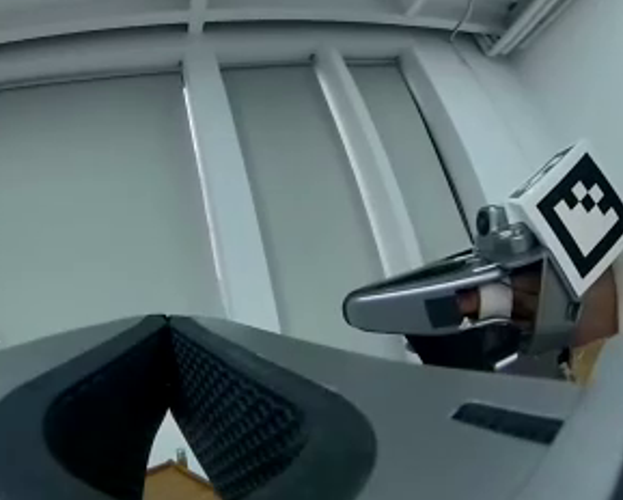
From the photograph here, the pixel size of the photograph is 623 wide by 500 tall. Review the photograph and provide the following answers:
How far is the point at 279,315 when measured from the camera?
1909 millimetres

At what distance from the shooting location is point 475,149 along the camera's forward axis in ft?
8.45

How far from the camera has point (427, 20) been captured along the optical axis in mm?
2512

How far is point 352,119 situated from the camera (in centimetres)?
220.3

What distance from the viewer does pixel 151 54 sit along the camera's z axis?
5.508ft

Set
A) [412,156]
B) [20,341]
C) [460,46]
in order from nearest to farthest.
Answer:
[20,341] < [412,156] < [460,46]

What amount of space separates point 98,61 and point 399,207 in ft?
7.12

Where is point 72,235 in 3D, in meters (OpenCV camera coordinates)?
(-1.266, -0.012, 1.458)

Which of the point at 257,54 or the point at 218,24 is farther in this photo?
the point at 257,54

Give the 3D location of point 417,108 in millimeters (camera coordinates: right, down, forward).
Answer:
(958, -1130, 2736)

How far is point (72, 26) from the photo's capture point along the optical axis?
49.90 inches

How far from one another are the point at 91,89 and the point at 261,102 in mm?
1205

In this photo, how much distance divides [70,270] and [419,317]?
178.7 cm

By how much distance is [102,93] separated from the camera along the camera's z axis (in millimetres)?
1626

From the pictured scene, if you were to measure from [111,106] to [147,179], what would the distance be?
1.943 feet

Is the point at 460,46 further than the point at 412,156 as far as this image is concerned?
Yes

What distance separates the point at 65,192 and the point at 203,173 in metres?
0.83

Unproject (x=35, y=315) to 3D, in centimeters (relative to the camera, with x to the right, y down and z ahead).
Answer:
(-136.1, 44.5, 132.2)

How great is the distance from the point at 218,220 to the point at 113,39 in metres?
1.40

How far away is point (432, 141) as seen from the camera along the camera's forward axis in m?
2.75

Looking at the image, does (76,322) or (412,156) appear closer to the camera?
(76,322)

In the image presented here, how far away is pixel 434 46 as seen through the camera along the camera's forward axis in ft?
9.02

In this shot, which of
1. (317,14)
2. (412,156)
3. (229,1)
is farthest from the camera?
(412,156)
